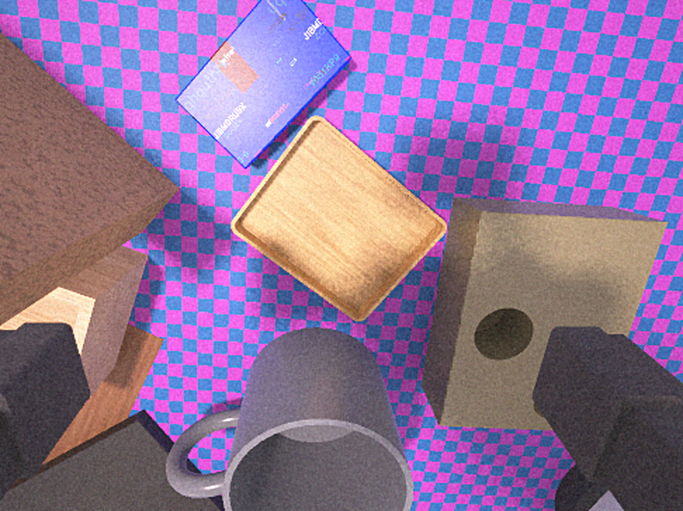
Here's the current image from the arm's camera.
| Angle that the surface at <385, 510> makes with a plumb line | 0° |
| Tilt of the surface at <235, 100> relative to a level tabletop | 0° |
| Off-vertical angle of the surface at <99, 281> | 0° |
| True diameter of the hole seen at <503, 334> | 1.2 in |
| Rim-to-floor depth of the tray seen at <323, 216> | 0.5 in |
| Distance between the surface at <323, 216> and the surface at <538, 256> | 4.2 in |
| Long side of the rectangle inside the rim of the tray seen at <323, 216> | 3.4 in |
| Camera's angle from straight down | 19° |
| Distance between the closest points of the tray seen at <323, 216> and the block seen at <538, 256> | 0.2 in |
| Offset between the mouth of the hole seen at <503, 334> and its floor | 1.2 in |
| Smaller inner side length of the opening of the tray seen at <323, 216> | 2.7 in |
